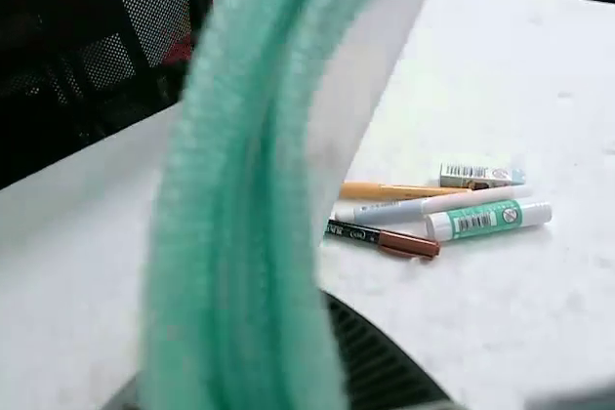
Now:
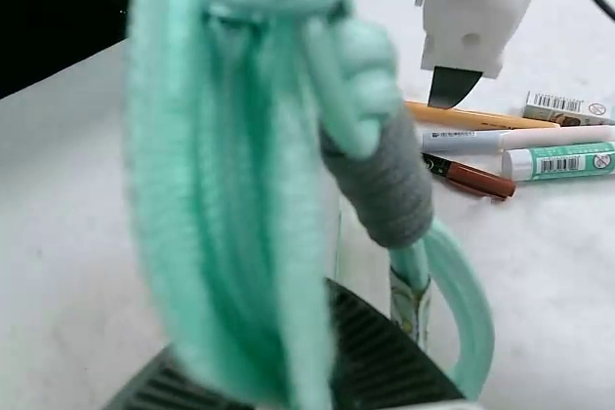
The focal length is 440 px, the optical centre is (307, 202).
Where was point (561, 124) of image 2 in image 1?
[473, 189]
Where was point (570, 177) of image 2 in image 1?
[487, 233]
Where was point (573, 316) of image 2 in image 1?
[506, 359]
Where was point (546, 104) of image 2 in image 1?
[457, 173]
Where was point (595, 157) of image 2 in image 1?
[504, 213]
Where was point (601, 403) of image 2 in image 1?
out of view
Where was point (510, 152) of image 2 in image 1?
[430, 216]
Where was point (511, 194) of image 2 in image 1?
[437, 253]
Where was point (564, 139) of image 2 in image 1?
[475, 200]
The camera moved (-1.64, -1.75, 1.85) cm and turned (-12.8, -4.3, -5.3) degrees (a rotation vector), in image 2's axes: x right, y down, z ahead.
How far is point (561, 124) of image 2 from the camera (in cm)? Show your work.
Match in image 1: (473, 189)
Lens distortion: small
Corrected for the turn = (473, 189) rotated by (12.8, 4.3, 5.3) degrees = (523, 105)
Disparity in x = 523 - 561 = -38 px
Pixels from centre = 523 - 307 = 216 px
Depth = (focal length * move right - pixels from centre * move ahead) / disparity = (440 * (-1.64) - 216 * 1.85) / (-38) = (-721.6 - 399.6) / (-38) = -1121.2 / (-38) = 29.5 cm
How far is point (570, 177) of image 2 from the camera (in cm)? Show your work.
Match in image 1: (487, 233)
Lens distortion: small
Corrected for the turn = (487, 233) rotated by (12.8, 4.3, 5.3) degrees = (529, 152)
Disparity in x = 529 - 570 = -41 px
Pixels from centre = 529 - 307 = 222 px
Depth = (focal length * move right - pixels from centre * move ahead) / disparity = (440 * (-1.64) - 222 * 1.85) / (-41) = (-721.6 - 410.7) / (-41) = -1132.3 / (-41) = 27.6 cm
